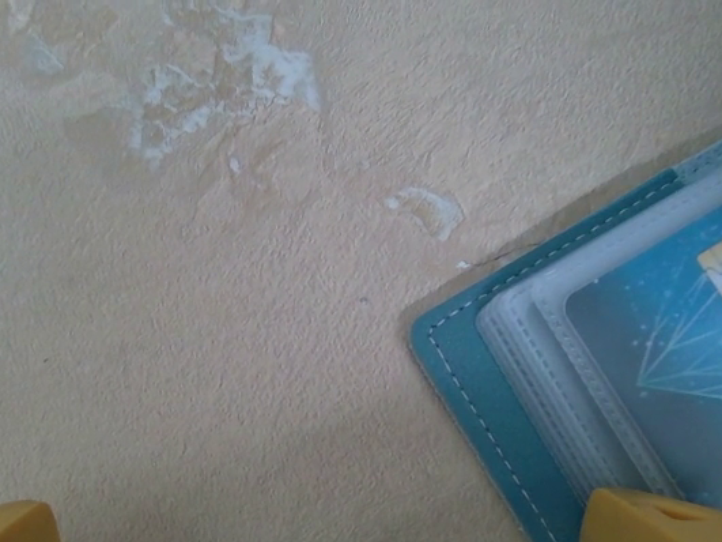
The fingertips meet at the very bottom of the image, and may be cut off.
the depth at the blue credit card?

0.089 m

camera view, up or down, to get the fingers pointed at the blue credit card

up

Is the blue credit card found on the right side of the jaws from the camera's view? Return a boolean.

true

